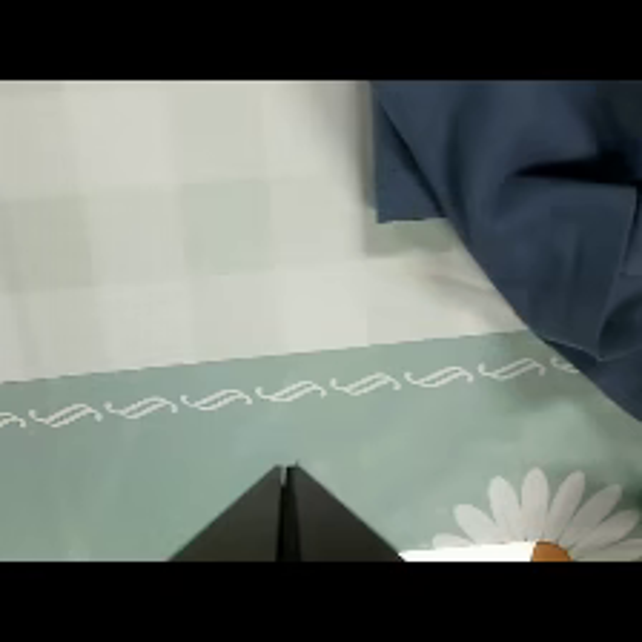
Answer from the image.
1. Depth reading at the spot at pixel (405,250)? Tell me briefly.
Approximately 0.308 meters.
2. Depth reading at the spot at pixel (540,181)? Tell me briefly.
Approximately 0.266 meters.
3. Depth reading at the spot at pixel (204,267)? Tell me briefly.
Approximately 0.303 meters.
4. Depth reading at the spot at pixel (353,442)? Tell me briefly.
Approximately 0.334 meters.
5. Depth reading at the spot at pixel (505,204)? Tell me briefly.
Approximately 0.274 meters.
